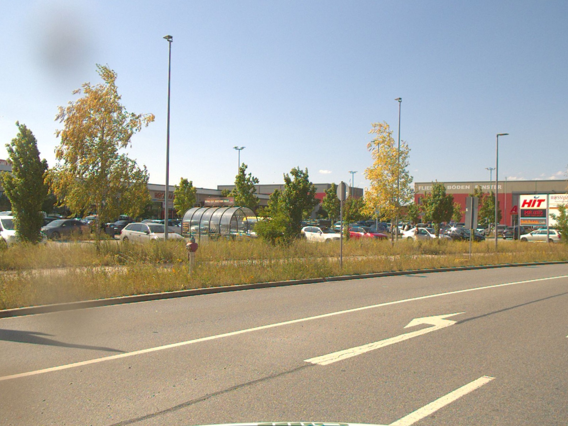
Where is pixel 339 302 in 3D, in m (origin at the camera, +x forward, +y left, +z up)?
(10.80, -1.04, -1.60)

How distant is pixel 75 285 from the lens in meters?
11.9

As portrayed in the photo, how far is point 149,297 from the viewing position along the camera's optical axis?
11.2 meters

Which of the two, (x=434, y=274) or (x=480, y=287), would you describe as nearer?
(x=480, y=287)

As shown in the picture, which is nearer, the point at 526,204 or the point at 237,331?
the point at 237,331

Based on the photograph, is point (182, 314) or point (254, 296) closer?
point (182, 314)

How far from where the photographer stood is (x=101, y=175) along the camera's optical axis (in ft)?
60.4

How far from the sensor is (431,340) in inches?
289

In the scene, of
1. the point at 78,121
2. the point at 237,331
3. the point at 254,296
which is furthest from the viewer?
the point at 78,121

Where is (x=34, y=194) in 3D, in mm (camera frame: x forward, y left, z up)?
(22782, 9980, 731)

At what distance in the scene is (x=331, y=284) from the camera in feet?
46.6

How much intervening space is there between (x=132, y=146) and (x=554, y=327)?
15834 mm

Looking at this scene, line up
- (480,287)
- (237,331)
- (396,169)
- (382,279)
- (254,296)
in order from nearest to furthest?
(237,331) < (254,296) < (480,287) < (382,279) < (396,169)

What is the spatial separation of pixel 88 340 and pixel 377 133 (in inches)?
1104

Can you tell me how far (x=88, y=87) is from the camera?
20441mm

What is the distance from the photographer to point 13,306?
928 cm

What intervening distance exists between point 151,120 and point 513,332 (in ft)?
48.6

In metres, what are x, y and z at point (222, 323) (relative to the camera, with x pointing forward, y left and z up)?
(8.42, 0.91, -1.55)

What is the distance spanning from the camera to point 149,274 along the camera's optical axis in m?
13.5

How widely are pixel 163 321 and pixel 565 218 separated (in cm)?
4192

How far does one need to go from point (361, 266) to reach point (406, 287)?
436 centimetres

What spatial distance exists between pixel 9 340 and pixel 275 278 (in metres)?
8.09

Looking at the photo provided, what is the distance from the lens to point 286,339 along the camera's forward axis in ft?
24.2
